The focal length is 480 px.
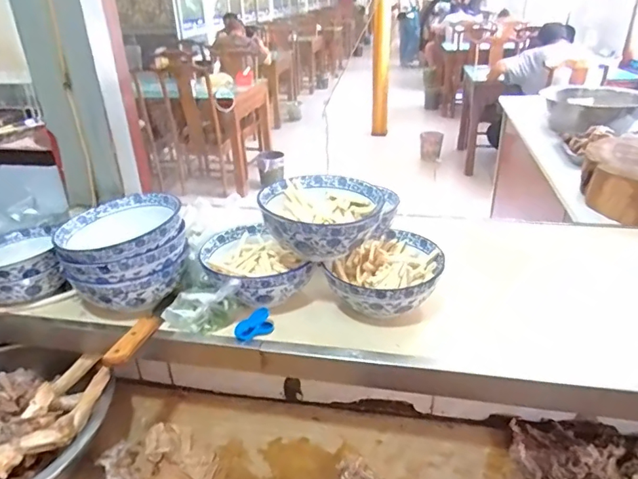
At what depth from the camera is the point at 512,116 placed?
2067 mm

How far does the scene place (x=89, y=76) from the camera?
770mm

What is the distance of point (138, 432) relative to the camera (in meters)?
0.822

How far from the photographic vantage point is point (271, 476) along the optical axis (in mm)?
743

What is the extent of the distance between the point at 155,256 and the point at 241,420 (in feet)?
1.098

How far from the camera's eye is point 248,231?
2.857ft

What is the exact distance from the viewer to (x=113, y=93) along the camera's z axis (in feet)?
2.625

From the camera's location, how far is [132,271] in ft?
2.320

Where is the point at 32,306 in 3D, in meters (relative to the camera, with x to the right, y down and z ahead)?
(-0.486, 0.113, 0.810)

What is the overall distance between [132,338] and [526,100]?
1.887m

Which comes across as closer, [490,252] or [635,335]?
[635,335]

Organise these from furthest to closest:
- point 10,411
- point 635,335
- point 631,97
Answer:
point 631,97 → point 635,335 → point 10,411

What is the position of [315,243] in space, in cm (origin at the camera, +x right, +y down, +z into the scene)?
(-0.6, 0.5, 67.5)

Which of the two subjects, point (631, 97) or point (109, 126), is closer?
point (109, 126)

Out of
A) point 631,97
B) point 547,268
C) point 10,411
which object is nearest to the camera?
point 10,411

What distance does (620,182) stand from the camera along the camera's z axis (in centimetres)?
107.1

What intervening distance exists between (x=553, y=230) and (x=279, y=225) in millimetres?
711

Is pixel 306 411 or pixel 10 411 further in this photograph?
pixel 306 411

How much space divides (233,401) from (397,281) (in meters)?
0.395

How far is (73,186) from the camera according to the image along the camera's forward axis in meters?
0.865

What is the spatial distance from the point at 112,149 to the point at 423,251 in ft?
1.849

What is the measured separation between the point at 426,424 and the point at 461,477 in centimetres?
9.8

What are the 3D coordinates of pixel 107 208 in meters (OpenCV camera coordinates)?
(-0.369, -0.053, 0.831)
